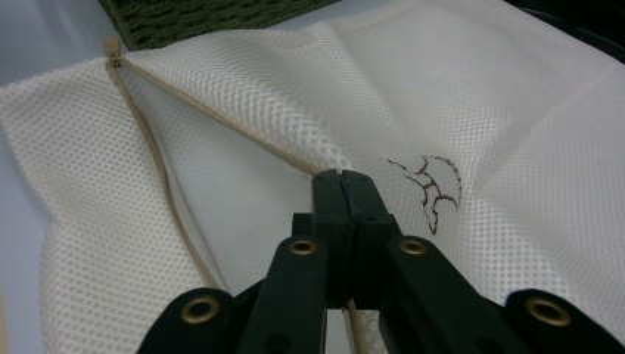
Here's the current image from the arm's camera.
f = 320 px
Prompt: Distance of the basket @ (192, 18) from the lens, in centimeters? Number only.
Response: 26.8

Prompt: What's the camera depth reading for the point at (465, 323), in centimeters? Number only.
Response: 5.2

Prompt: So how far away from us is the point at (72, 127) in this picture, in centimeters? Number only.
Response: 20.0

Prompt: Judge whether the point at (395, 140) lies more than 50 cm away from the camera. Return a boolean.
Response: false

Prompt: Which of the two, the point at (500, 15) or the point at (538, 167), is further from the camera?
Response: point at (500, 15)

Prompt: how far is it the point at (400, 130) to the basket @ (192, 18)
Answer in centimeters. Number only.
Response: 19.6

